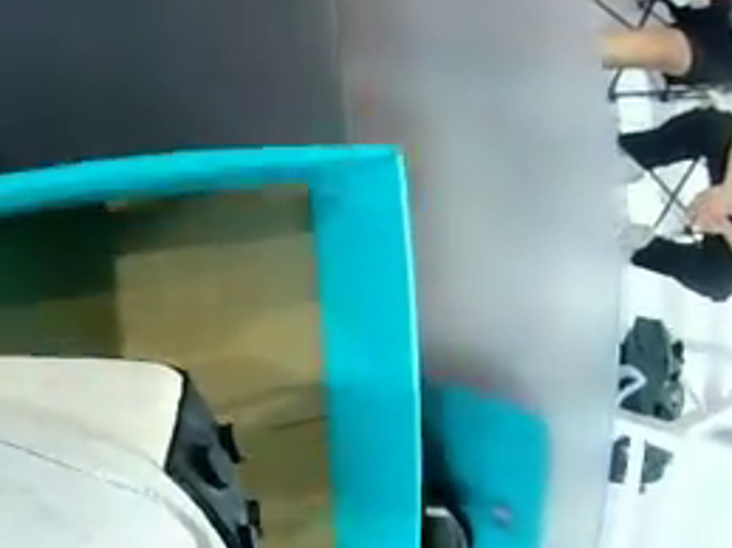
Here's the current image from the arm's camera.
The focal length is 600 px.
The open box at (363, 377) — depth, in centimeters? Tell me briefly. The open box at (363, 377) is at a depth of 45.4cm.
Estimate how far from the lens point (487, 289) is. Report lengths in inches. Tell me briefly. Point (487, 289) is at a depth of 38.2in.
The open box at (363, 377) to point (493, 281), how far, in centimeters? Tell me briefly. The distance of the open box at (363, 377) from point (493, 281) is about 54.3cm.
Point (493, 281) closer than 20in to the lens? No.
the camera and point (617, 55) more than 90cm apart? Yes.
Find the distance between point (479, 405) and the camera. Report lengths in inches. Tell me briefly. In this image, the depth of point (479, 405) is roughly 42.0in.
